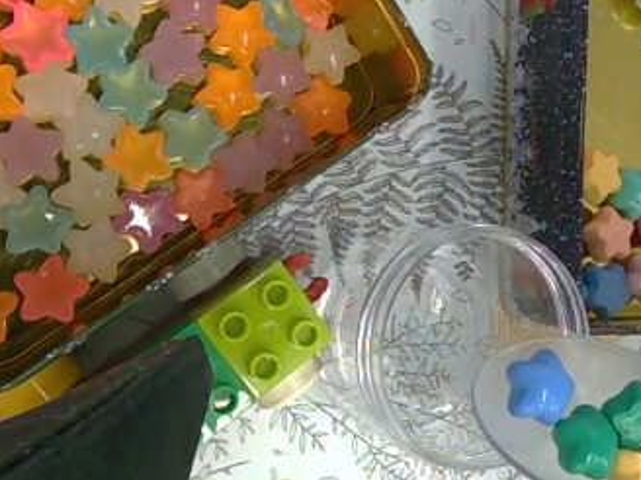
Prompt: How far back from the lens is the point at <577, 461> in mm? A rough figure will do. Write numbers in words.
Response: Two hundred forty-eight millimetres

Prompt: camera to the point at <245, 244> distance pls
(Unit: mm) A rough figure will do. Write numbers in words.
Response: Three hundred eleven millimetres

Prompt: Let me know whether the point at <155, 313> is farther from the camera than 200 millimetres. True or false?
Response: True

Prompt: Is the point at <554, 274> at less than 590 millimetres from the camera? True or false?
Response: True

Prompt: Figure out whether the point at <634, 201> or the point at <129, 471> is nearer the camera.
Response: The point at <129, 471>

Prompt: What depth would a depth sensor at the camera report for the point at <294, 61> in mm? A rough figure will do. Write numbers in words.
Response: Three hundred six millimetres

